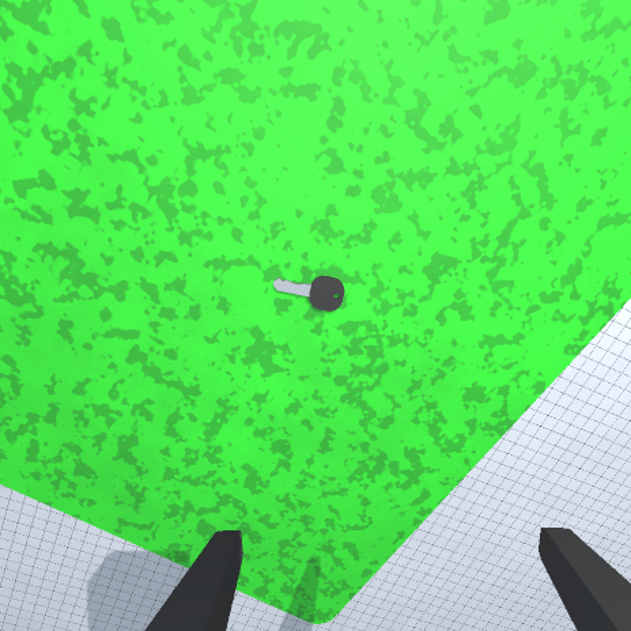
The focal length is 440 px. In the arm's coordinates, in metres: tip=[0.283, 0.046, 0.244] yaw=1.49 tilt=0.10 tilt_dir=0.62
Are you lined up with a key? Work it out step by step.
Key: pixel (316, 291)
Spot straight below the gripper: (335, 297)
Gap right in the picture ≈ -0.012 m
Gap up in the picture ≈ 0.005 m
Picture right, in the arm's axes = (cos(yaw), sin(yaw)) = (cos(1.49), sin(1.49)) = (0.081, 0.997)
Picture up, in the arm's axes = (-sin(yaw), cos(yaw)) = (-0.997, 0.081)
Move = gap right × picture right + gap up × picture up = -0.012 × (0.081, 0.997) + 0.005 × (-0.997, 0.081) = (-0.006, -0.012) m
Target = tip + move = (0.283, 0.046) + (-0.006, -0.012) = (0.277, 0.034) m
Length of the move = √((-0.006)² + (-0.012)²) = 0.013 m
Lined up (within 0.02 m)? 0.013 < 0.02, so yes
